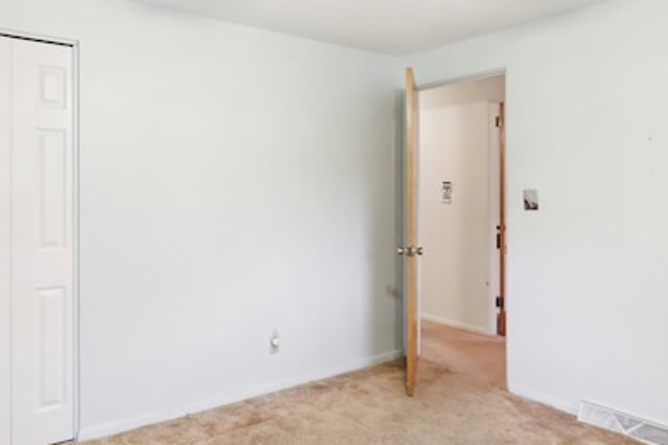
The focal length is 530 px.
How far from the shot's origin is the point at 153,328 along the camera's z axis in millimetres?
2939

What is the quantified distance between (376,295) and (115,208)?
6.92 ft

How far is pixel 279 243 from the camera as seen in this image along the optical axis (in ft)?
11.5

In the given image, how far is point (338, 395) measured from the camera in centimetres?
346

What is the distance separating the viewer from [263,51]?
3.34 meters

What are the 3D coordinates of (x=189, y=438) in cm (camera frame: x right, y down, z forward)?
(-78, 114, 280)

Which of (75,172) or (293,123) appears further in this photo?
(293,123)

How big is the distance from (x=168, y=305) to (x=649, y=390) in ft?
8.59

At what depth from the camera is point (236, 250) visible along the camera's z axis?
10.8 ft

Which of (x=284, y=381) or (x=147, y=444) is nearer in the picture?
(x=147, y=444)

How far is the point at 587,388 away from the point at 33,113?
11.1 ft

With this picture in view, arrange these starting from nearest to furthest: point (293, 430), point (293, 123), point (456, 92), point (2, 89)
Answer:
point (2, 89) < point (293, 430) < point (293, 123) < point (456, 92)

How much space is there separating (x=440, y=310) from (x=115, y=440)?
142 inches

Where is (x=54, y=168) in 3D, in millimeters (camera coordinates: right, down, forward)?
(-1441, -276, 2560)

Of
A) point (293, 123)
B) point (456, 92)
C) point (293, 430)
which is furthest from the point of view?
point (456, 92)

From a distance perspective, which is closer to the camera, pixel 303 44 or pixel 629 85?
pixel 629 85

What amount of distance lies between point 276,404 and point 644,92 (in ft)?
8.89

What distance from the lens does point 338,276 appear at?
3857 millimetres

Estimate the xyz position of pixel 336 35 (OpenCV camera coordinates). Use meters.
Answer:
(0.01, -1.26, 3.49)

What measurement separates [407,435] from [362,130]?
2087mm

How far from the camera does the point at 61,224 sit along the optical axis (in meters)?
2.60

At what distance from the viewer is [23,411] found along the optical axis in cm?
254

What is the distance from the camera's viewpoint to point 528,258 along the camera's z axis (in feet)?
11.4
